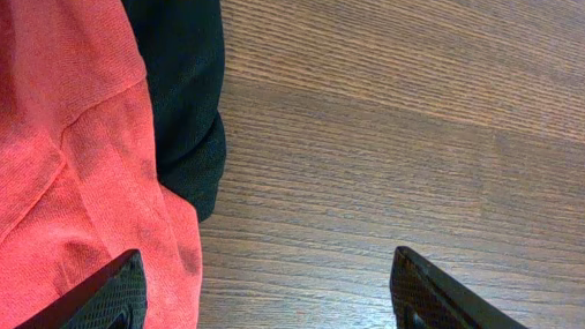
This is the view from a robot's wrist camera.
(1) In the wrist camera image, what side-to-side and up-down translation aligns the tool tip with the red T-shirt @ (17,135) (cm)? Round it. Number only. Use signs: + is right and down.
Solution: -9, -1
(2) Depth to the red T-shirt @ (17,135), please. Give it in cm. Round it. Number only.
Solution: 13
